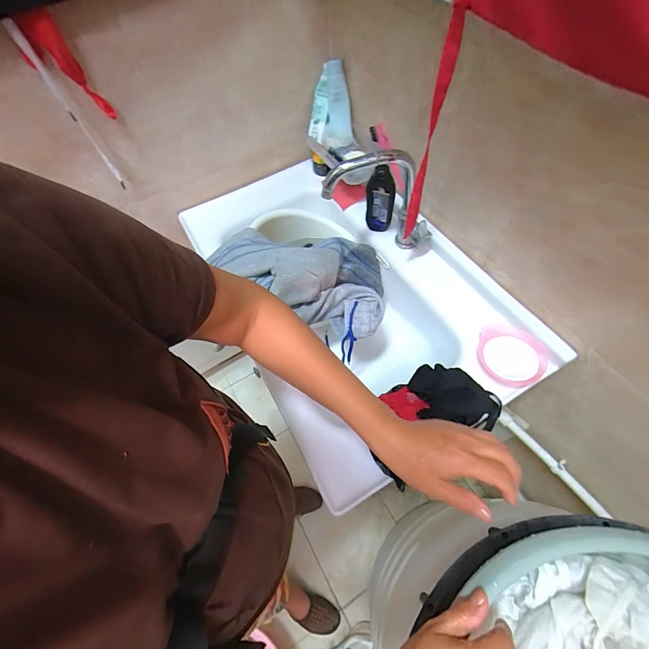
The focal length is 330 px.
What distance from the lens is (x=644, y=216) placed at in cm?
40.7

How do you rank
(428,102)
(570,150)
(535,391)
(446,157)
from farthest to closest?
(535,391) → (446,157) → (428,102) → (570,150)

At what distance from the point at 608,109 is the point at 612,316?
284 mm

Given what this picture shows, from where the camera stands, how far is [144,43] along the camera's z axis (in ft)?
1.950

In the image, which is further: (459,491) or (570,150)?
(570,150)

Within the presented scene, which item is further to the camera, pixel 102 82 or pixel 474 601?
pixel 102 82

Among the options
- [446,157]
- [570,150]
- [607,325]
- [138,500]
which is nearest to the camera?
[138,500]

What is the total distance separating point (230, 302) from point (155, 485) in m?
0.192

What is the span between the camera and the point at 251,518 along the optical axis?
0.340 metres

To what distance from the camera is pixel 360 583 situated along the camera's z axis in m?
1.111

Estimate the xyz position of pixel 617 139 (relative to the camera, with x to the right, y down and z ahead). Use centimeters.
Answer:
(34.2, -21.6, 38.7)

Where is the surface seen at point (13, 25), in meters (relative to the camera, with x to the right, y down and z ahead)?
(-0.452, -0.435, 0.482)

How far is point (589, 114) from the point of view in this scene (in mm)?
398

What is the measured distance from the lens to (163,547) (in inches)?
9.96

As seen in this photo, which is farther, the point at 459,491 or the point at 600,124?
the point at 600,124

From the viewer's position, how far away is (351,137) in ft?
2.677

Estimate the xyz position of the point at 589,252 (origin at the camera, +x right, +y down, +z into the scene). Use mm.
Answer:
(385, -104, 481)

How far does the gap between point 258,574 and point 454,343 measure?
0.529 metres

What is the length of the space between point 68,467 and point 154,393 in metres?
0.070

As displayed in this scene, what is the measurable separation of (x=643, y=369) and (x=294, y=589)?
114.0 centimetres

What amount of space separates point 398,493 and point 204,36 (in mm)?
1400

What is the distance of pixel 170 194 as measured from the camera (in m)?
0.811

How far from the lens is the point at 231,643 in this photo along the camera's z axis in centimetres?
34.0
